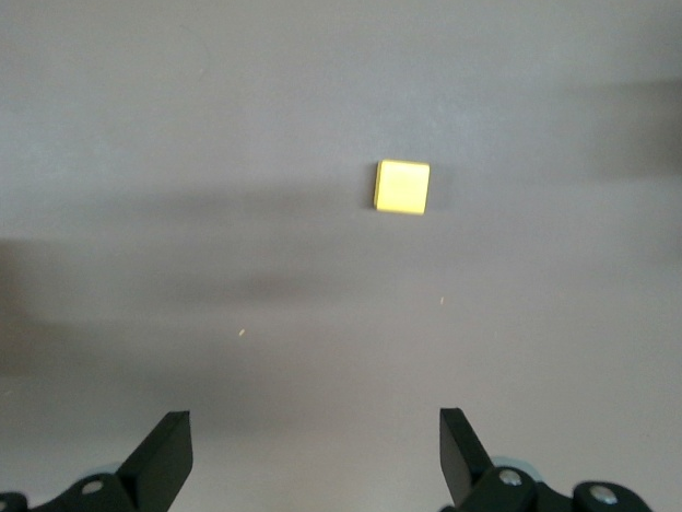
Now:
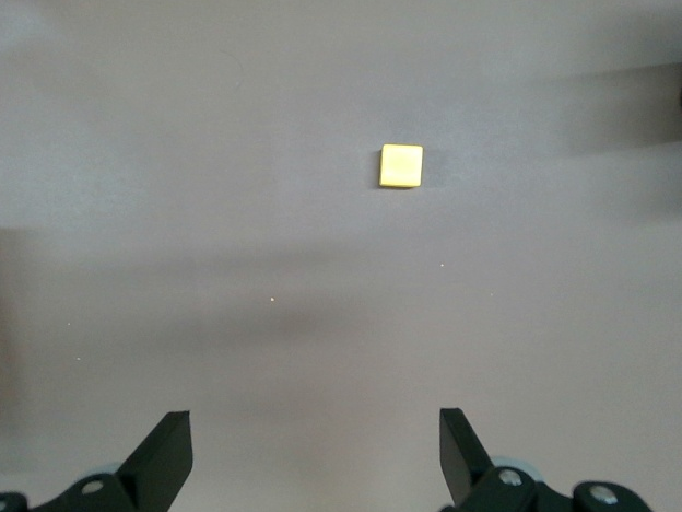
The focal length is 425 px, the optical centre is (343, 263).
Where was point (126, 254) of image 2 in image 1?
[66, 273]
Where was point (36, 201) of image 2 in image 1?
out of view
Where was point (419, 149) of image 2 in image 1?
[424, 168]
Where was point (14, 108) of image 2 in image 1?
out of view
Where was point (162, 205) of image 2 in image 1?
[109, 217]
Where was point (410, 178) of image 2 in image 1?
[412, 203]
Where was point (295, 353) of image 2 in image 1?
[269, 391]
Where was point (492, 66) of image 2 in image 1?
[517, 66]
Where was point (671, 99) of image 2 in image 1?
out of view
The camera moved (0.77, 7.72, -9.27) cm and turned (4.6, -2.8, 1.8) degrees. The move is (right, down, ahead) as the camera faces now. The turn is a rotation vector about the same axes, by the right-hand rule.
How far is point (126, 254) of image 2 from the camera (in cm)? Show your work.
Match in image 1: (66, 273)
Lens distortion: small
With the camera's turn undone = (66, 273) rotated by (-4.6, 2.8, -1.8) degrees = (94, 315)
Disparity in y = 315 - 254 = 61 px
Pixels from centre = 315 - 263 = 52 px
Depth = (focal length × move down - pixels from centre × move ahead) / disparity = (425 × 7.72 - 52 × (-9.27)) / 61 = (3281 - (-482.04)) / 61 = 3763.04 / 61 = 61.7 cm
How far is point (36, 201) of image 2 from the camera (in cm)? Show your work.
Match in image 1: out of view, so can't triangulate
Depth ≈ 60.7 cm
